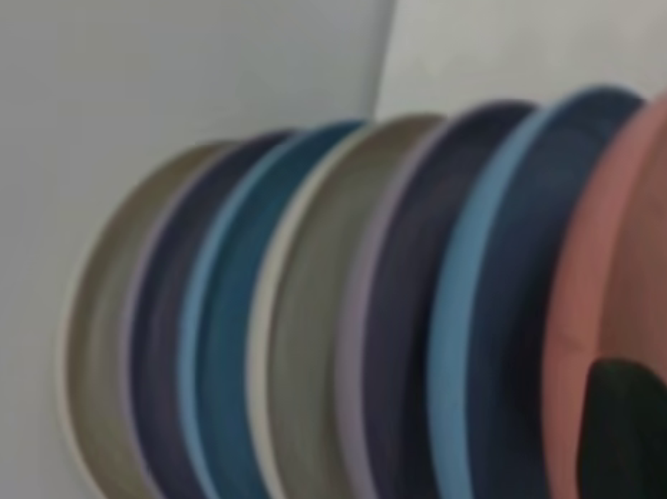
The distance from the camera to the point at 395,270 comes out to 11 inches.
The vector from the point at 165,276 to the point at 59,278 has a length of 4 inches.
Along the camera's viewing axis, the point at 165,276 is 14 inches out.
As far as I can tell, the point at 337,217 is 12 inches from the camera.
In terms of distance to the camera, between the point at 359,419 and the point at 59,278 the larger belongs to the point at 59,278.
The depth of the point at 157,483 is 14 inches.
